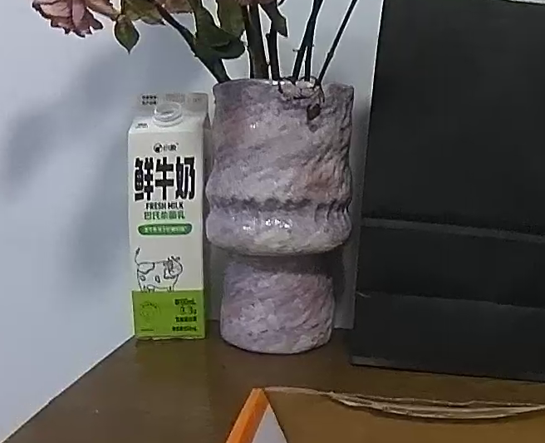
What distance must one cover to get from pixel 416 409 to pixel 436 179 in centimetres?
24.8

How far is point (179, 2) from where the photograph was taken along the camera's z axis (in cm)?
55.0

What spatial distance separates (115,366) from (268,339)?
143 mm

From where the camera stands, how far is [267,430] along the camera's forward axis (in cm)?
29.2

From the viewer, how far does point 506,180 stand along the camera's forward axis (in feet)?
1.59

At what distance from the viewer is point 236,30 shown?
1.742 feet

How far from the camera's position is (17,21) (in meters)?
0.72

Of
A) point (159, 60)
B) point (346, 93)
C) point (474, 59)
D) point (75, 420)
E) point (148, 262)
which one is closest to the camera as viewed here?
point (75, 420)

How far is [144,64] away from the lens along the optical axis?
67.9cm

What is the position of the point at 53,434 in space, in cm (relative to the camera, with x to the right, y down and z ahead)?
(-16.5, 14.2, 41.2)

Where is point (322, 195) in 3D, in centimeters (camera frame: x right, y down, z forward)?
(4.2, -2.2, 53.2)

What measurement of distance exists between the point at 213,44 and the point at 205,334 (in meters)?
0.27

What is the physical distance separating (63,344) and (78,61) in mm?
346

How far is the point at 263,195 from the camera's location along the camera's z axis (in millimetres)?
523

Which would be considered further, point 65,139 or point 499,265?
point 65,139

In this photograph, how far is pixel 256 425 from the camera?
283 mm

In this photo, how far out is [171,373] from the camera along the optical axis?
52.1 cm

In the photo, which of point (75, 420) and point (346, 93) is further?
point (346, 93)

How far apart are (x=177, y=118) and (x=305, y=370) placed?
0.26 m

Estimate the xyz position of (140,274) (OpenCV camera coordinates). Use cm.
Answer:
(-12.9, 4.7, 59.4)

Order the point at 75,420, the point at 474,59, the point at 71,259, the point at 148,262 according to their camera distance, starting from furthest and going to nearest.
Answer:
the point at 71,259 > the point at 148,262 > the point at 474,59 > the point at 75,420

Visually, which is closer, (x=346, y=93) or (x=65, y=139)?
(x=346, y=93)

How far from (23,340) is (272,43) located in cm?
52.3
